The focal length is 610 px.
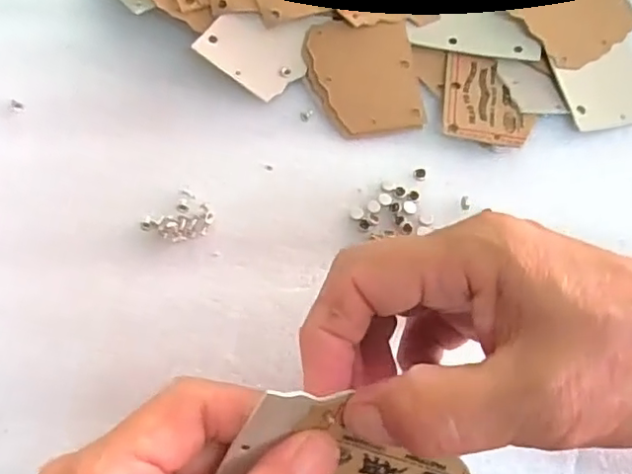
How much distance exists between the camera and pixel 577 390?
0.15m

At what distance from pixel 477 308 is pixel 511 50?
0.22 m

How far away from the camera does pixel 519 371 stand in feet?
0.52

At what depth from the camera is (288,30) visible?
1.119ft

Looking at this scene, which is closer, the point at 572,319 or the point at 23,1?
the point at 572,319

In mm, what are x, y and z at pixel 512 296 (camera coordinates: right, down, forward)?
(54, 16, 167)

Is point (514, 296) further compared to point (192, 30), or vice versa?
point (192, 30)

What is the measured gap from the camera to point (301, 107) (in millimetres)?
331

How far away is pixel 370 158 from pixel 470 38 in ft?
0.32

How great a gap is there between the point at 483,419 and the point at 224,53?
0.813ft

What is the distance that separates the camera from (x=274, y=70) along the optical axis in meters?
0.34

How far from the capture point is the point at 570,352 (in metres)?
0.15

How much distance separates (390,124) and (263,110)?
69mm

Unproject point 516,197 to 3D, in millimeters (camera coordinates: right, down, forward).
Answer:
(101, -20, 305)

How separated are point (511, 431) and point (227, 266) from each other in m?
0.17

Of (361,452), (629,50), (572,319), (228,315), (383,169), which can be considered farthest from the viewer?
(629,50)

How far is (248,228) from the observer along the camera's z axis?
0.30 meters

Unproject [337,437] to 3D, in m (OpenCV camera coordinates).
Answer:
(0.007, 0.063, 0.190)

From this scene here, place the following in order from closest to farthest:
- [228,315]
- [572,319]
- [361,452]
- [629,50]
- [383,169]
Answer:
[572,319]
[361,452]
[228,315]
[383,169]
[629,50]

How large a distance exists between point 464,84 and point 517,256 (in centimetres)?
19.3

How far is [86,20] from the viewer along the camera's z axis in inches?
14.03

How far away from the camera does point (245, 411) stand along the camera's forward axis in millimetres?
180

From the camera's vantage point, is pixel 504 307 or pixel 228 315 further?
pixel 228 315
